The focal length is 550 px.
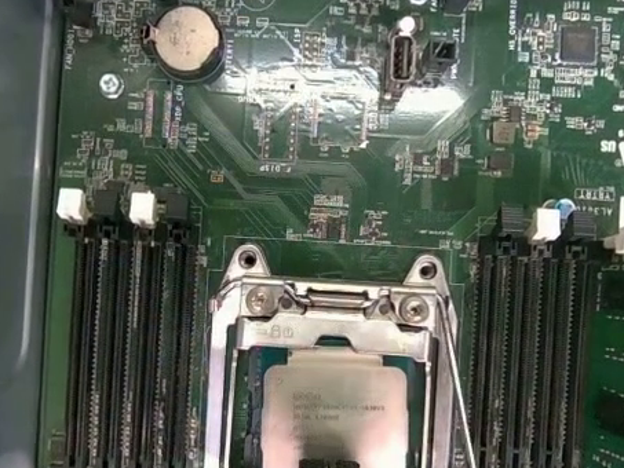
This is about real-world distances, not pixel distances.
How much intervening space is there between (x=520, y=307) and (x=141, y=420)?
121mm

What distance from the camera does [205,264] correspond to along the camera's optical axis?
169mm

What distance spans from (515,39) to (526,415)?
11.8cm

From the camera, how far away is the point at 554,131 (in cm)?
17.6

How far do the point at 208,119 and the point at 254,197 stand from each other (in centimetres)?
2.8

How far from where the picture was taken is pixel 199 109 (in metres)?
0.17

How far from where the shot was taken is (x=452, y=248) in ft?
0.56

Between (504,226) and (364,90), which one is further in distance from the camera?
(364,90)

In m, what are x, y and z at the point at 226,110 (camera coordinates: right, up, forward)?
(-0.027, 0.038, 0.173)

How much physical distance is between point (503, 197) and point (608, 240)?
32 mm

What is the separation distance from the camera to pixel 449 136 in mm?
175

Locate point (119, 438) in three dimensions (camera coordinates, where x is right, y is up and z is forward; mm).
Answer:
(-59, -63, 162)

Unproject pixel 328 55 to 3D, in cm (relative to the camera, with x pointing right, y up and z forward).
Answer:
(0.5, 5.6, 17.6)

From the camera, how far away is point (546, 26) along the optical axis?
178 mm

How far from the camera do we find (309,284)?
0.16 meters

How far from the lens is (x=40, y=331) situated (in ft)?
0.54

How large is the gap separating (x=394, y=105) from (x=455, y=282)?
0.06 m

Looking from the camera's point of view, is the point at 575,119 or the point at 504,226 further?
the point at 575,119

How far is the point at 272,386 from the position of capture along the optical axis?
0.520ft

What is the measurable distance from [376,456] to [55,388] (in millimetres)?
100
